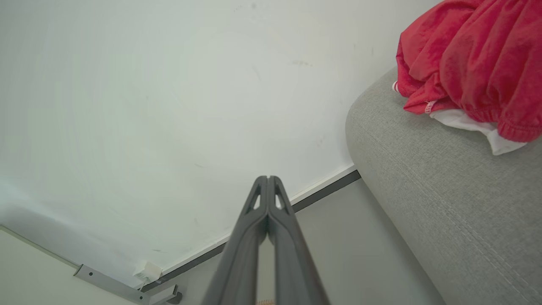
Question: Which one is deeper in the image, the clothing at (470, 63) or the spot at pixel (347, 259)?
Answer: spot at pixel (347, 259)

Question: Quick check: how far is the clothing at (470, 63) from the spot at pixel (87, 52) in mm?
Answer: 713

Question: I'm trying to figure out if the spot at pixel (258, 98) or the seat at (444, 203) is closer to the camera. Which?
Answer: seat at (444, 203)

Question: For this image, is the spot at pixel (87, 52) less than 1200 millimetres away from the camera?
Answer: Yes

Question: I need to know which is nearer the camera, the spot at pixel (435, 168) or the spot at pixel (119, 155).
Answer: spot at pixel (435, 168)

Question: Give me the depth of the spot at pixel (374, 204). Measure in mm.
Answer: 609

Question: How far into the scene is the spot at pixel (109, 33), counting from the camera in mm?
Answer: 463

